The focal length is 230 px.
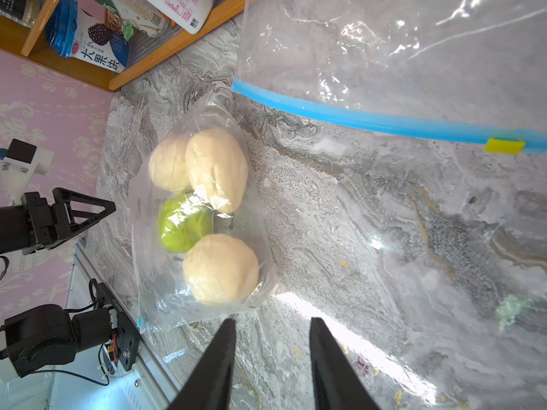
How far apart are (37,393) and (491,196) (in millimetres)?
1159

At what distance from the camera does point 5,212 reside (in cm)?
28.7

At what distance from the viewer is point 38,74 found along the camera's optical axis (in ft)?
1.650

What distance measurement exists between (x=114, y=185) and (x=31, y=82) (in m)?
0.273

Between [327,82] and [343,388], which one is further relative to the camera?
[327,82]

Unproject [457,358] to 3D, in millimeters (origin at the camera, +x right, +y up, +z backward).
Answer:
(132, -102, -168)

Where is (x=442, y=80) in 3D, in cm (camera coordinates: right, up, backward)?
(13.2, 9.1, -18.0)

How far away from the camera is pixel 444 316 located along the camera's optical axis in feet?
0.569

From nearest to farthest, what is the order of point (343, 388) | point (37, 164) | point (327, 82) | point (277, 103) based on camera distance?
1. point (343, 388)
2. point (327, 82)
3. point (277, 103)
4. point (37, 164)

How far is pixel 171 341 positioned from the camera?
1.201 feet

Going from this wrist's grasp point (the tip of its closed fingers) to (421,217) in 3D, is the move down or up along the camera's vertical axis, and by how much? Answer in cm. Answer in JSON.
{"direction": "up", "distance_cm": 4.0}

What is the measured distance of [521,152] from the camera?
154 millimetres

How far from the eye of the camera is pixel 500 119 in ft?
0.526

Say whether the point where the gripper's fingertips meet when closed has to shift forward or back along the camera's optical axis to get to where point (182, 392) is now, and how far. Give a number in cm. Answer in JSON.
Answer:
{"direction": "back", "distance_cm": 3.4}

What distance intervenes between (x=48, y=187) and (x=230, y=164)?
0.612m

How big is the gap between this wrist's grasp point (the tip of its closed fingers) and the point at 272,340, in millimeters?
186

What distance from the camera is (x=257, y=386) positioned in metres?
0.266

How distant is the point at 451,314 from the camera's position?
0.561ft

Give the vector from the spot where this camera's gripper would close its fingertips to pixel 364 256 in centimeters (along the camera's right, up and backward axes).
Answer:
(8.2, 0.6, -11.1)

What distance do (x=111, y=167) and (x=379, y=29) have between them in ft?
1.920

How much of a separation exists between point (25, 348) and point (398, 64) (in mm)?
595

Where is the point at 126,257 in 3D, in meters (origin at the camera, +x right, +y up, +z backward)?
(-0.302, -0.100, -0.471)

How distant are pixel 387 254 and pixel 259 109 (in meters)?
0.209

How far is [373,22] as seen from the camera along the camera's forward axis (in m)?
0.212

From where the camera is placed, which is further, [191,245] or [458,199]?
[191,245]

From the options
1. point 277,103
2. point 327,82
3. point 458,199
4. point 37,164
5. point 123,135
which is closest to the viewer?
point 458,199
